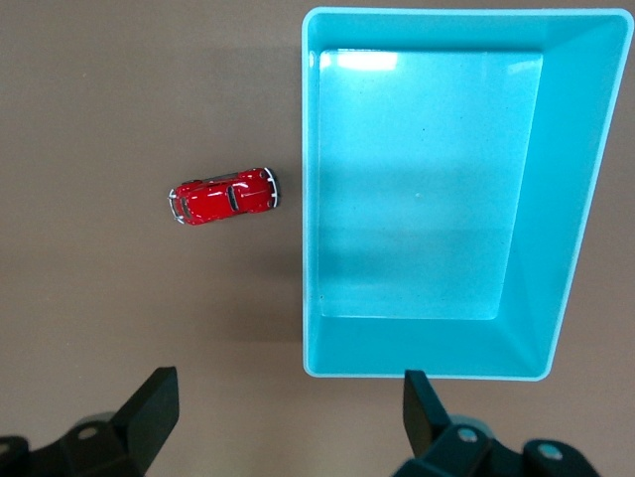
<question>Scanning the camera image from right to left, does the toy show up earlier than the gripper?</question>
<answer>no</answer>
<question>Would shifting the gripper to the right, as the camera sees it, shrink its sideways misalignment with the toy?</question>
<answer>no</answer>
